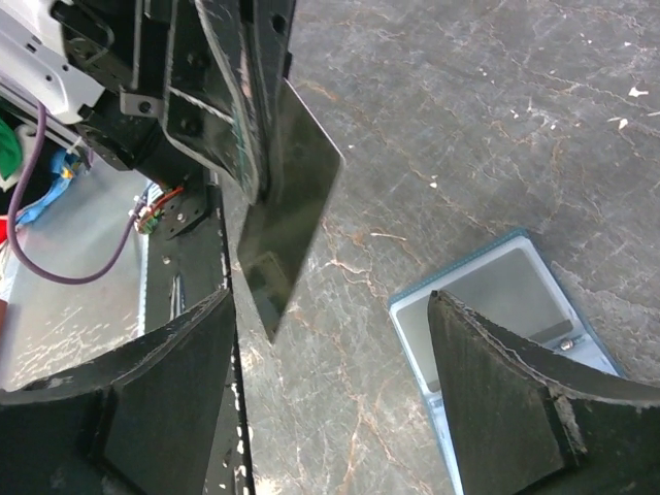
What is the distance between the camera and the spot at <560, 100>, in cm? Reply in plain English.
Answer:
The camera sees the spot at <560, 100> at a depth of 31.6 cm.
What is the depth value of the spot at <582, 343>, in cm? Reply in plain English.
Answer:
Looking through the camera, the spot at <582, 343> is about 23.2 cm away.
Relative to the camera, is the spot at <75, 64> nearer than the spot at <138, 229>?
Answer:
yes
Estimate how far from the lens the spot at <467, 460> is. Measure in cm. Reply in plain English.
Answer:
The distance between the lens and the spot at <467, 460> is 10.5 cm.
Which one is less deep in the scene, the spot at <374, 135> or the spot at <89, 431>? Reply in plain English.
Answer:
Of the spot at <374, 135> and the spot at <89, 431>, the shallower in depth is the spot at <89, 431>.
